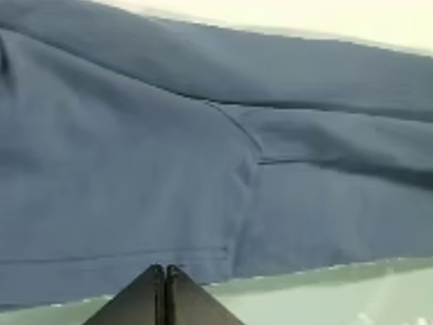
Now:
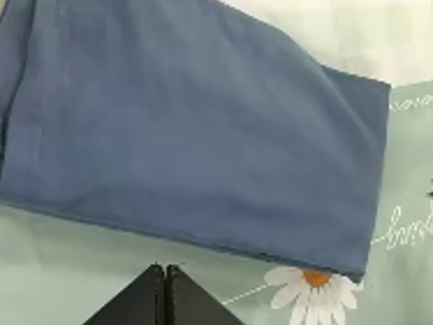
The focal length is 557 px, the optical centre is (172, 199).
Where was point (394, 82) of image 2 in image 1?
out of view
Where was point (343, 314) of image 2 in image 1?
out of view
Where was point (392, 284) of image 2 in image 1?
out of view
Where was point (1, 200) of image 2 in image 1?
hidden
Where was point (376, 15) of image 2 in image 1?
out of view
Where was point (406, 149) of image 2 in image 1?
out of view
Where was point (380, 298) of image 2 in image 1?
out of view
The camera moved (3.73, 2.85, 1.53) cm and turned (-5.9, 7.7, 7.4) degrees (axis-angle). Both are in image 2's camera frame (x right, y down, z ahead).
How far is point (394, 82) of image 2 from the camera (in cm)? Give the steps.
Match in image 1: out of view, so can't triangulate
Depth: about 54.7 cm
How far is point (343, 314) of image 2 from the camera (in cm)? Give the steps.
Match in image 1: out of view, so can't triangulate
Depth: about 48.2 cm
